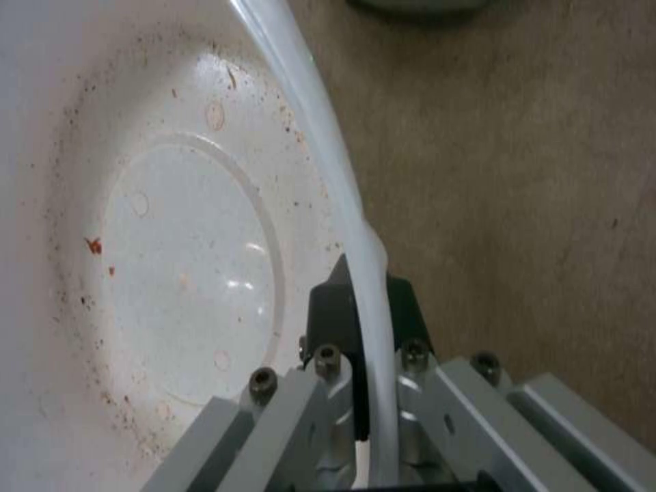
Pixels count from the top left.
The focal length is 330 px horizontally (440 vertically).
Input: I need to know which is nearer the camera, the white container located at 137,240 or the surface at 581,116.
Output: the white container located at 137,240
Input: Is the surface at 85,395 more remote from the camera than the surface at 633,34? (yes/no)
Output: no
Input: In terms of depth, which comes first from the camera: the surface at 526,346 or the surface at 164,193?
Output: the surface at 164,193
